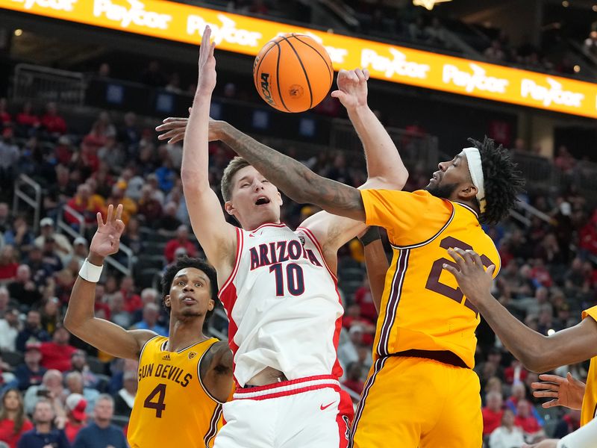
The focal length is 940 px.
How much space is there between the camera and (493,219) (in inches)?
189

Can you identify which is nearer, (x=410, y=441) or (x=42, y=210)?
(x=410, y=441)

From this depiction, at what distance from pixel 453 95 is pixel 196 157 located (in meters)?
14.8

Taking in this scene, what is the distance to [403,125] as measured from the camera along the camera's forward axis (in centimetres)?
2566

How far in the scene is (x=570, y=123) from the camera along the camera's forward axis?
27219 mm

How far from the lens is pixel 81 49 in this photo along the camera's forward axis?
78.8ft

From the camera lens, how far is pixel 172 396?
219 inches

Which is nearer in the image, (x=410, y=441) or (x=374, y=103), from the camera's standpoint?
(x=410, y=441)

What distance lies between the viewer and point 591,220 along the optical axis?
2128 centimetres

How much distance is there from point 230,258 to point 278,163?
1.71ft

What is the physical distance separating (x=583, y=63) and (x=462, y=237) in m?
23.3

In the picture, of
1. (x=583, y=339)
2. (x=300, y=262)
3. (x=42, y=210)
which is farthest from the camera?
(x=42, y=210)

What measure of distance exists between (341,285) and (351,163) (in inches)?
231

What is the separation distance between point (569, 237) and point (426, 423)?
663 inches

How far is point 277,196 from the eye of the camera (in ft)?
15.8

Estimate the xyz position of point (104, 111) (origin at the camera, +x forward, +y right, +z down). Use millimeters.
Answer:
(19516, -4030, -2328)

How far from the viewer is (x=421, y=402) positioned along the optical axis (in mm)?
4344

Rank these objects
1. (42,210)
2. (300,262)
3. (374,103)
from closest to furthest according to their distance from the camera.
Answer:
(300,262) < (42,210) < (374,103)

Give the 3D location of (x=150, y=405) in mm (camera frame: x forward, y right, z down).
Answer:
(5562, -875, 1069)

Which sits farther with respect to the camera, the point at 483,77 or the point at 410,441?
the point at 483,77

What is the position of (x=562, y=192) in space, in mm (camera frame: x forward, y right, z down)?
(22984, 6441, -774)

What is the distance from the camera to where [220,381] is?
5426 millimetres

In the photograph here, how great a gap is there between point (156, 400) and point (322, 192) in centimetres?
200
